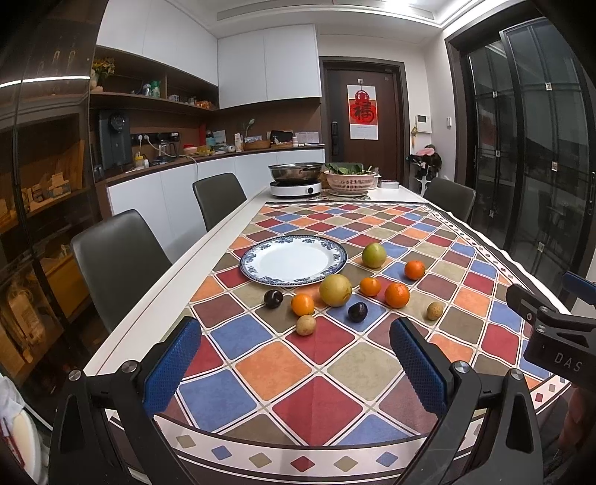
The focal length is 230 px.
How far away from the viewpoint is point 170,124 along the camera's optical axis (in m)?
1.55

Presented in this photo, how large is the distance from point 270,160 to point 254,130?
0.47 m

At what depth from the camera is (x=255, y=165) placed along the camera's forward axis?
209.9 centimetres

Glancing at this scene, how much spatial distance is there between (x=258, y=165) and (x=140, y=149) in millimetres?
1144

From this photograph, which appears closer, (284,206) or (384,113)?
(284,206)

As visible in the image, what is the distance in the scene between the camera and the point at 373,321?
0.30 m

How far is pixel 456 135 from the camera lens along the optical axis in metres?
1.49

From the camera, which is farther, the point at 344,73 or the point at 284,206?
the point at 344,73

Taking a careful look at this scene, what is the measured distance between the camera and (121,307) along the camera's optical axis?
0.62m

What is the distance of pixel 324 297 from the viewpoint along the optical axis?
326 mm

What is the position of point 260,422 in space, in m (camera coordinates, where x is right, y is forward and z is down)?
(-0.034, 0.179, 0.165)

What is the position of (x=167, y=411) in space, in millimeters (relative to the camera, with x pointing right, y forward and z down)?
(-141, 177, 172)

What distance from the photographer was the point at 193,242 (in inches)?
54.63

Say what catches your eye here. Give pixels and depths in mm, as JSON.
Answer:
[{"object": "plate", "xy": [257, 269], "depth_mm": 445}, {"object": "fruits", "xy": [336, 290], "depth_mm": 318}]

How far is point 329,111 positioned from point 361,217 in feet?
6.91

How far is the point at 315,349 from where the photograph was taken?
0.27 m

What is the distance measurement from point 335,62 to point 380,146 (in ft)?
3.67

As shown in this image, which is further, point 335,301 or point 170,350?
point 335,301
